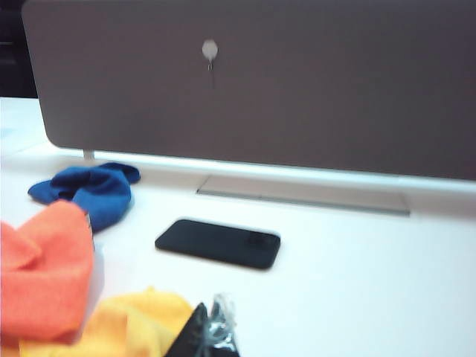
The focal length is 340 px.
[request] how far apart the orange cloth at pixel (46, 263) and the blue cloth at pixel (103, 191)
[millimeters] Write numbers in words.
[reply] Two hundred twenty-two millimetres
